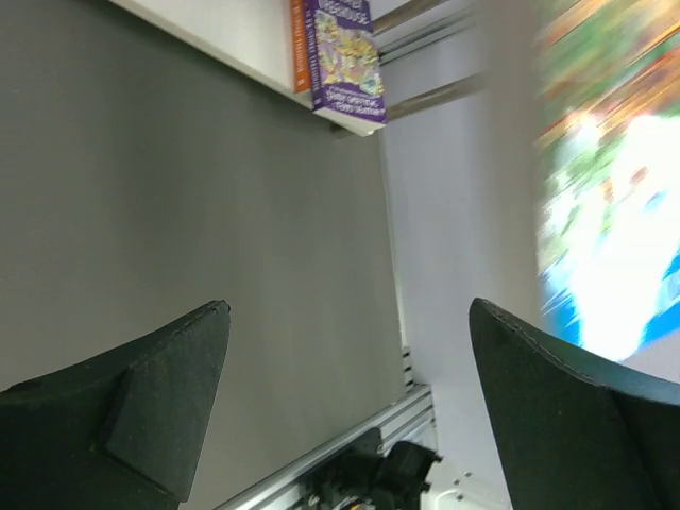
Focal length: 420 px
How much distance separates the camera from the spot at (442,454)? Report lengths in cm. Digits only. 88.9
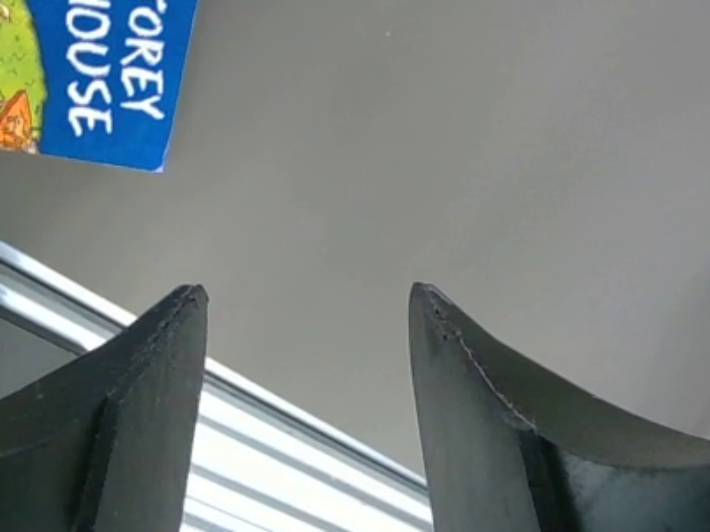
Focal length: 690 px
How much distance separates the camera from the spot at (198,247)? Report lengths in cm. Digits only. 34.2
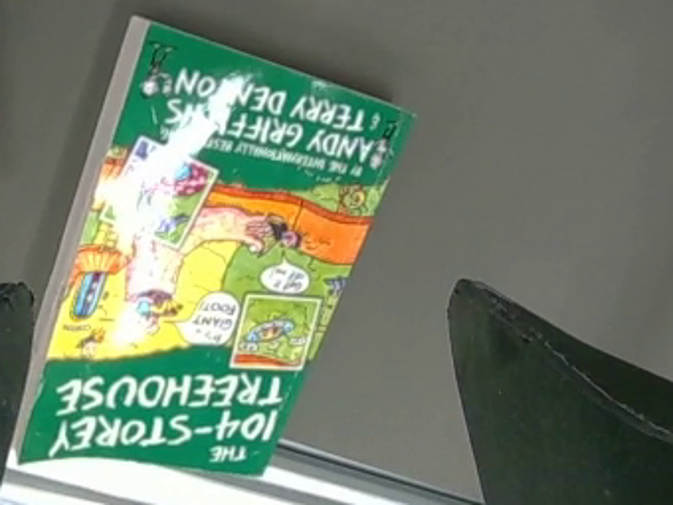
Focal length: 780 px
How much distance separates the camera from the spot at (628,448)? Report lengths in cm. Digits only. 8.6
